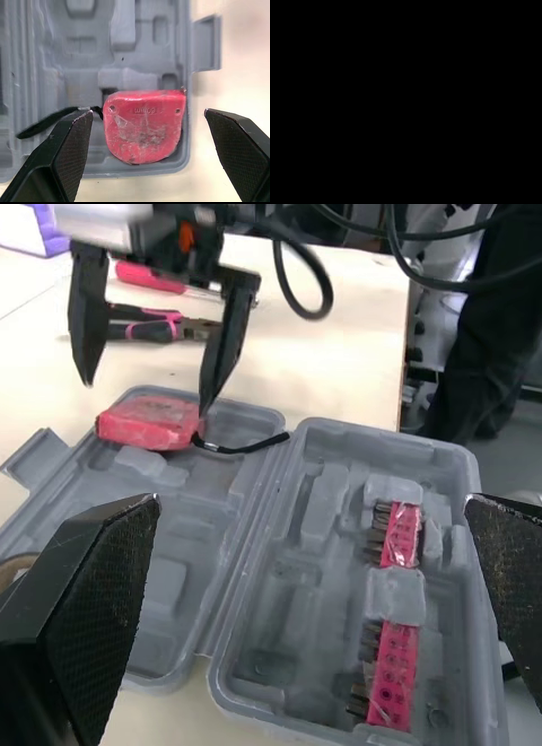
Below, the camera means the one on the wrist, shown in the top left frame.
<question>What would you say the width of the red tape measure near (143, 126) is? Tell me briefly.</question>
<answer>The red tape measure near (143, 126): about 2.2 inches.</answer>
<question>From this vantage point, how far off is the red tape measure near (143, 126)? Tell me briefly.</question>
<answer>Maybe 4.5 inches.</answer>
